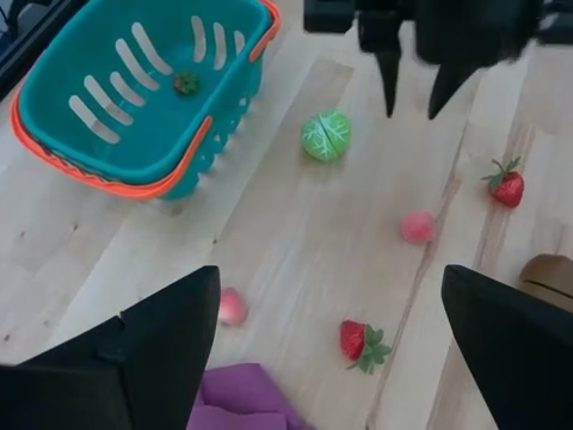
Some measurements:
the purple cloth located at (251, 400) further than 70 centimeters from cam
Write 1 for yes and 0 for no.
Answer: 0
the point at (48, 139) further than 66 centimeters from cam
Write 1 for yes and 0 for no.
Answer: 0
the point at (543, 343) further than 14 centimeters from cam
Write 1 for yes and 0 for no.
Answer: 0
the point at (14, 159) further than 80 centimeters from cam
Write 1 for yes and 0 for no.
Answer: 0
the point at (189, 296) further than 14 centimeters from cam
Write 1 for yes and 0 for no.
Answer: 0
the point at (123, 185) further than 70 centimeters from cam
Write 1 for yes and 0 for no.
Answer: 0
